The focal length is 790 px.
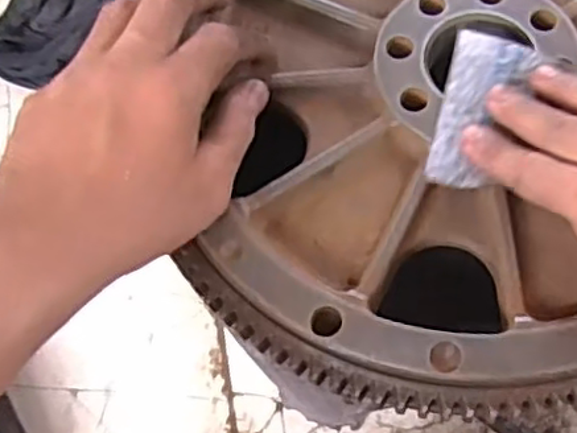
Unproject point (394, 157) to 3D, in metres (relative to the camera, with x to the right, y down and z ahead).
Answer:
(0.050, -0.026, 0.355)

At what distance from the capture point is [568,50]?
1.164 feet

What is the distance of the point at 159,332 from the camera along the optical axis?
2.354 feet

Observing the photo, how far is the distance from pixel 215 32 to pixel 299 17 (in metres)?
0.07

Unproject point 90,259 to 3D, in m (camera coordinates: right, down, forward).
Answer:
(-0.065, 0.016, 0.297)

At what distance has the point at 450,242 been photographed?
0.34 metres

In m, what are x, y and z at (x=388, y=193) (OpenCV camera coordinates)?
(0.046, -0.010, 0.349)

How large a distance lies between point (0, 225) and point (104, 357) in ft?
1.49

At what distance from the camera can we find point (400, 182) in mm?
351

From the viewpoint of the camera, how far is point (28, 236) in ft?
0.94

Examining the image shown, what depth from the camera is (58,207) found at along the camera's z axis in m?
0.29

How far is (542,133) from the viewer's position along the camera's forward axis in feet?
1.02

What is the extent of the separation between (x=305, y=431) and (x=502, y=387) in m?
0.38

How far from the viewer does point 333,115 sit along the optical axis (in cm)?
37.2

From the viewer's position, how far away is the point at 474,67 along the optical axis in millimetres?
353
